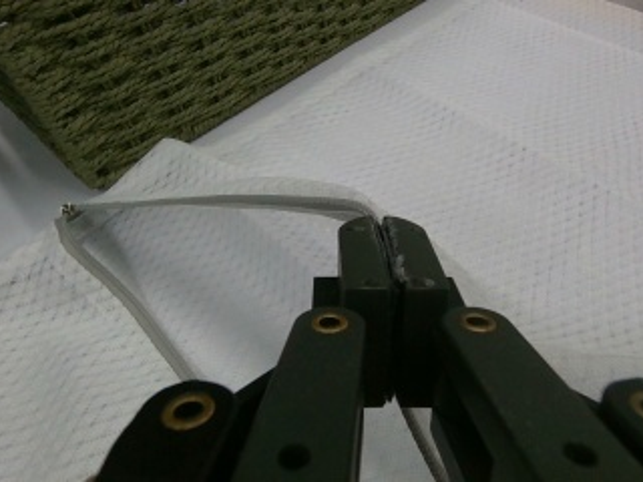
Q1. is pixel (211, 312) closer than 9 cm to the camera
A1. no

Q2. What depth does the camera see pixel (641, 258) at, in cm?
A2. roughly 19.3 cm

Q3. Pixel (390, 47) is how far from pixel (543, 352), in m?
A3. roughly 0.250 m

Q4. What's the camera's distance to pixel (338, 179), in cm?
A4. roughly 24.6 cm

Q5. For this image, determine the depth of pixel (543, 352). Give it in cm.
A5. roughly 17.2 cm

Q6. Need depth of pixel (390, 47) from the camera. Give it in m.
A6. roughly 0.327 m

